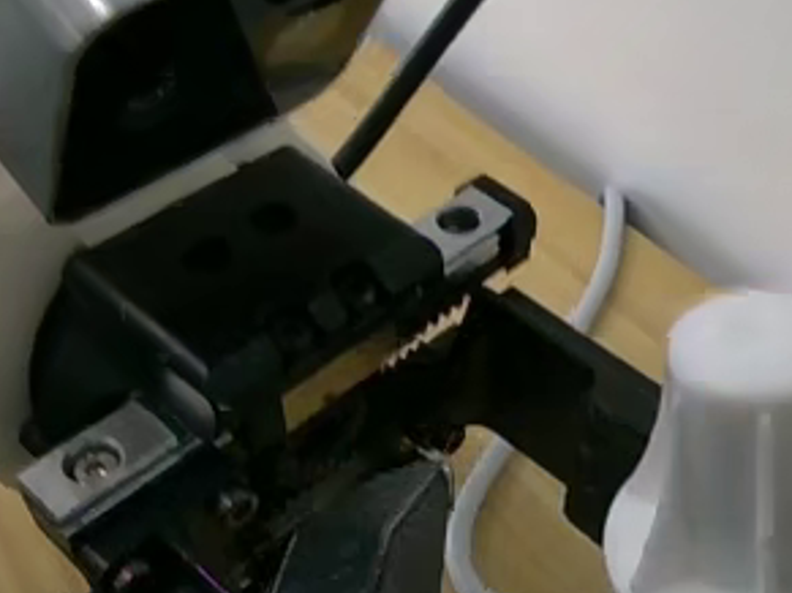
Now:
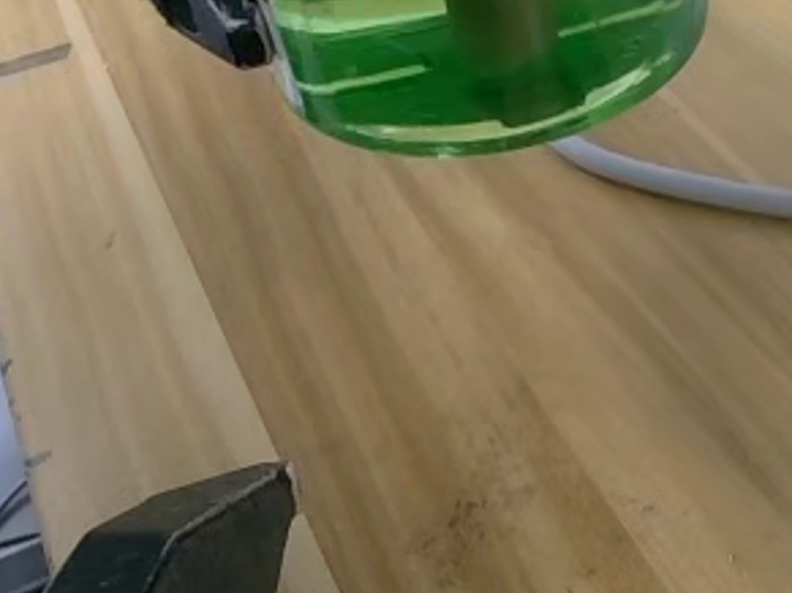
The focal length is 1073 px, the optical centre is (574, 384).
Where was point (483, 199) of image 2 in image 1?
out of view
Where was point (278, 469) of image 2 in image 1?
on the gripper
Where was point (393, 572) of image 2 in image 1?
out of view
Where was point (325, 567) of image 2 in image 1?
out of view
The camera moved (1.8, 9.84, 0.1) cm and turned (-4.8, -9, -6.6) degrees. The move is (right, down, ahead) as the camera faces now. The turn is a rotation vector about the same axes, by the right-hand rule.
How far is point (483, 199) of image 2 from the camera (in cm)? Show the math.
Same point in image 1: out of view, so can't triangulate
Depth by eye ≈ 26.8 cm
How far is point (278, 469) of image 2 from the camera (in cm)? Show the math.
Same point in image 1: it moves with the camera, so can't triangulate
Depth by eye ≈ 10.4 cm
